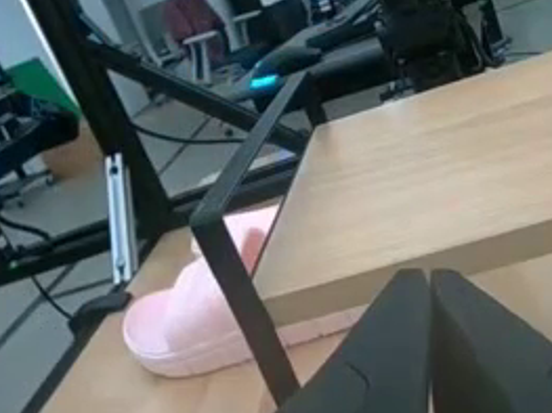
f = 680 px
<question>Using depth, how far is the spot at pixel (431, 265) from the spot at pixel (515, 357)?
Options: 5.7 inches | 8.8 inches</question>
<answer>5.7 inches</answer>
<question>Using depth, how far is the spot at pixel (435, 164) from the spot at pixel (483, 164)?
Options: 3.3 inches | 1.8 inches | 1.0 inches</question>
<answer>1.0 inches</answer>
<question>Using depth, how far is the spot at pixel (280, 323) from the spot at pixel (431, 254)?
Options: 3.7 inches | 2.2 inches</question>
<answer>2.2 inches</answer>
